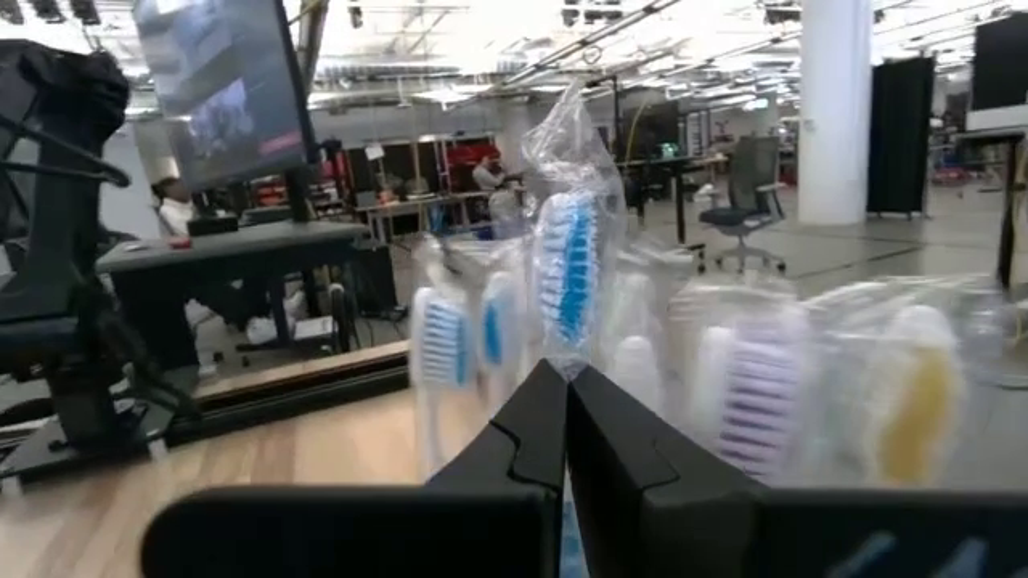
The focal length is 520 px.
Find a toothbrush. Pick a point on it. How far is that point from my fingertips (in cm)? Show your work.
Where the fingertips would meet: pixel (565, 379), depth ~ 10.9 cm
Toothbrush: pixel (440, 354), depth ~ 15.0 cm
Forward = object depth - fingertip depth = 15.0 - 10.9 = 4.1 cm
Right of the fingertips ~ -3.2 cm
Down from the fingertips ~ 0.0 cm
Distance = sqrt(forward**2 + right**2 + down**2) = sqrt(4.1**2 + (-3.2)**2 + 0.0**2) = 5.2 cm
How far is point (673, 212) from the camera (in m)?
5.348
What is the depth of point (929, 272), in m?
3.662
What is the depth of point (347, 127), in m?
5.215
